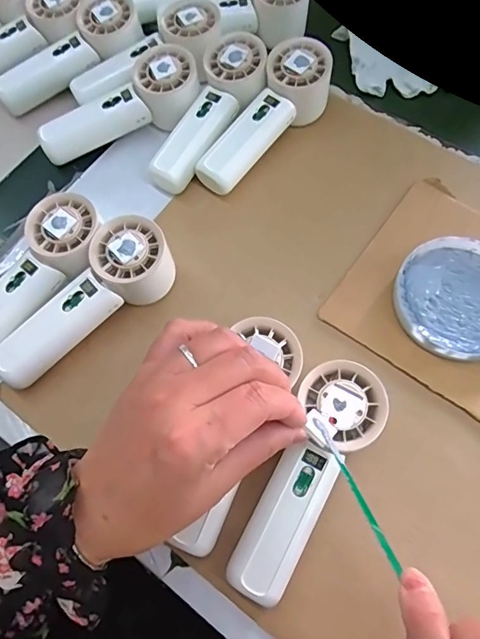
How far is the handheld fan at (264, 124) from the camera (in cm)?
42.0
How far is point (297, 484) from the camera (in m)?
0.28
